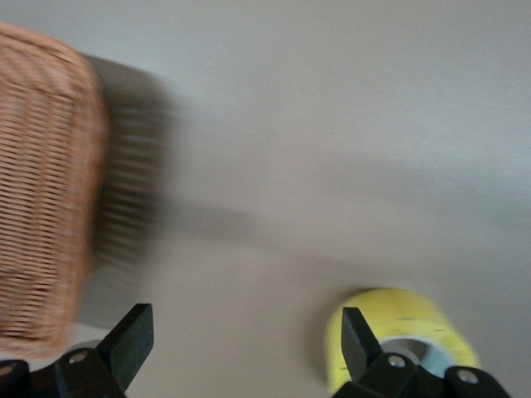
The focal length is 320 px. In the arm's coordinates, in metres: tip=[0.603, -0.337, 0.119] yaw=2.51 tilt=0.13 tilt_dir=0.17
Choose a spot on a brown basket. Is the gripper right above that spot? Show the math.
Brown basket: pixel (41, 191)
Spot straight below the gripper: (269, 248)
Offset right in the picture ≈ -0.186 m
Offset up in the picture ≈ 0.056 m
Picture right, in the arm's axes = (cos(yaw), sin(yaw)) = (cos(2.51), sin(2.51)) = (-0.807, 0.590)
Picture up, in the arm's axes = (-sin(yaw), cos(yaw)) = (-0.590, -0.807)
Move = offset right * picture right + offset up * picture up = -0.186 * (-0.807, 0.590) + 0.056 * (-0.590, -0.807) = (0.117, -0.155) m
Goal = tip + move = (0.603, -0.337) + (0.117, -0.155) = (0.720, -0.492) m
Distance to move = sqrt(0.117^2 + (-0.155)^2) = 0.194 m
Lined up (within 0.02 m)? 0.194 >= 0.02, so no
